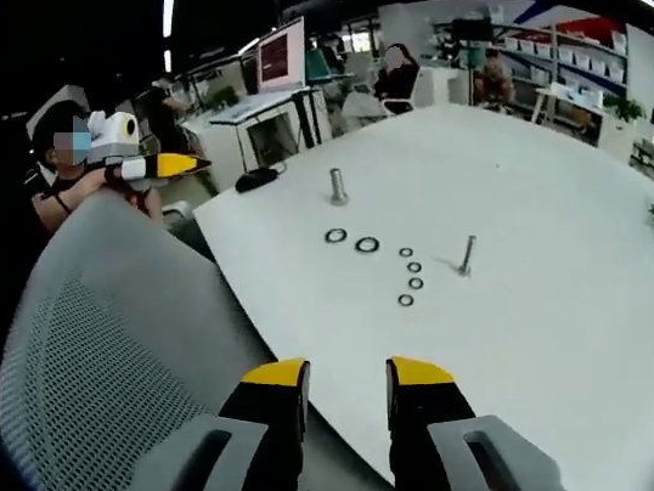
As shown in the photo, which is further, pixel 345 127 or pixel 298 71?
pixel 345 127

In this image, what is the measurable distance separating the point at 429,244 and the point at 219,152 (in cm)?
217.2

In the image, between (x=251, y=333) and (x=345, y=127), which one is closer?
(x=251, y=333)

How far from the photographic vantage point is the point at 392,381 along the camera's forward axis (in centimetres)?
8.5

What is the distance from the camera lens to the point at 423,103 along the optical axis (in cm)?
324.1

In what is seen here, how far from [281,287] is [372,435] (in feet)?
0.74

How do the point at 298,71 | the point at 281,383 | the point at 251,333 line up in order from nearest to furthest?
1. the point at 281,383
2. the point at 251,333
3. the point at 298,71

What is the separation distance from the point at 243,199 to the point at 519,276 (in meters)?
0.57

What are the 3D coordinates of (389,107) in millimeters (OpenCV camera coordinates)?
(593, -1328, 2167)

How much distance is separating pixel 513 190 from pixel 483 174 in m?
0.08

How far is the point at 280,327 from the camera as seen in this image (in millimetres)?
298

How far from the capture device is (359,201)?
0.48 meters

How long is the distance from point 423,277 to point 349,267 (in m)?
0.10

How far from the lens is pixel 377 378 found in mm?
229

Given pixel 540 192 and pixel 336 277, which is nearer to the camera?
pixel 336 277

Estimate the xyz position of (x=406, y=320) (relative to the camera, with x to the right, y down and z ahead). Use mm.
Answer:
(90, 84, 272)

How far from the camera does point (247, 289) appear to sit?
0.36m

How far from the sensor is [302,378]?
9.1 cm

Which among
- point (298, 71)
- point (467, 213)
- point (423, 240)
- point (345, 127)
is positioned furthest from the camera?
point (345, 127)

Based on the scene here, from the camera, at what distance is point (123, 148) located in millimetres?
248

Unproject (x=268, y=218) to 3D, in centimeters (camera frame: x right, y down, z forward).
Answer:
(-11.5, -5.3, 49.2)

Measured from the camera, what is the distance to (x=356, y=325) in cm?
28.2

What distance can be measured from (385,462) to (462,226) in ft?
1.13
